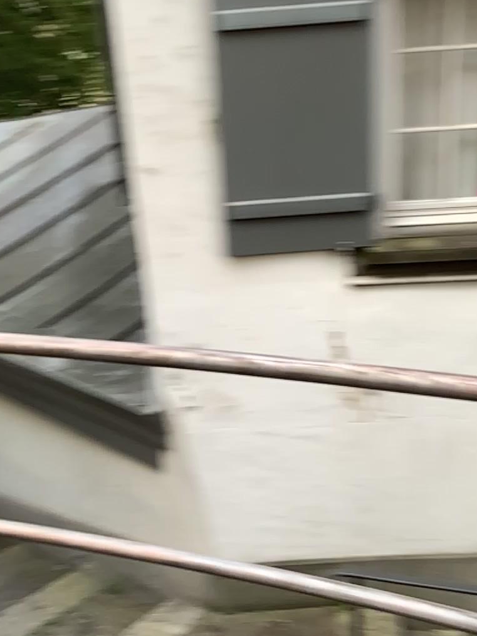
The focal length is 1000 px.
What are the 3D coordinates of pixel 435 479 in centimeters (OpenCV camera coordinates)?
(96, 78, 484)

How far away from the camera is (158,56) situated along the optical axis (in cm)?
413

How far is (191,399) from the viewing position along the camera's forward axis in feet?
15.8

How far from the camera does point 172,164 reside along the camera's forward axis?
4.29 metres

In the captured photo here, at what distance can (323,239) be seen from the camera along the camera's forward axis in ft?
14.5

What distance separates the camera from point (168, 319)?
15.1ft

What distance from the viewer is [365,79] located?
416 centimetres

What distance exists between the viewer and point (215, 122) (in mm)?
4192

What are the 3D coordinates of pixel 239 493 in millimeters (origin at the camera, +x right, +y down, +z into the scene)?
(1, 869, 4933)

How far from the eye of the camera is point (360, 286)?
456cm

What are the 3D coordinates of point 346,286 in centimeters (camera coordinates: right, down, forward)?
(49, -14, 455)

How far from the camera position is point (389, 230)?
177 inches
